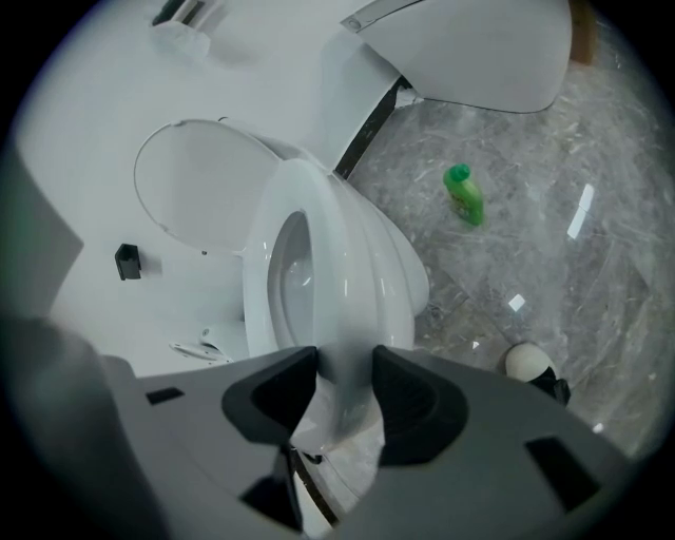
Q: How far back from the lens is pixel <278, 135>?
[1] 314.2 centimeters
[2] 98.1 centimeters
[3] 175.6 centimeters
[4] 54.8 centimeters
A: 4
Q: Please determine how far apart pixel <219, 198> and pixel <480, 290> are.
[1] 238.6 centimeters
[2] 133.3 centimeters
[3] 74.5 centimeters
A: 3
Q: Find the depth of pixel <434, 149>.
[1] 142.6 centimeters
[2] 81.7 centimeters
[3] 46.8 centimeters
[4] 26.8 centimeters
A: 3
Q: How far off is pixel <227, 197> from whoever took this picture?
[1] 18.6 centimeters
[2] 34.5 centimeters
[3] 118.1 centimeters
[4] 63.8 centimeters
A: 2
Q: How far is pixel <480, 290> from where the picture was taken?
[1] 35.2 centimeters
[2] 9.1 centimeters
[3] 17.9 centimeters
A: 1
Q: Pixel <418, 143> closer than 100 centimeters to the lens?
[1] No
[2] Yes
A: 2
